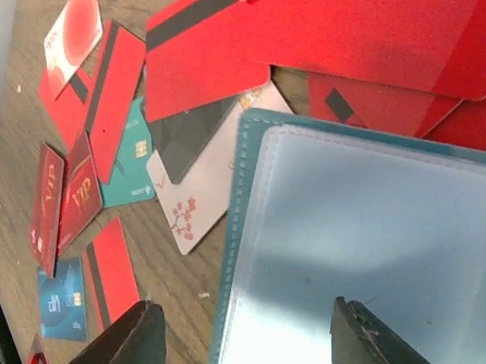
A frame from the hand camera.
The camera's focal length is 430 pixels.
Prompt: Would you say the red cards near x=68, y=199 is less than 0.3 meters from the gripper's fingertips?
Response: Yep.

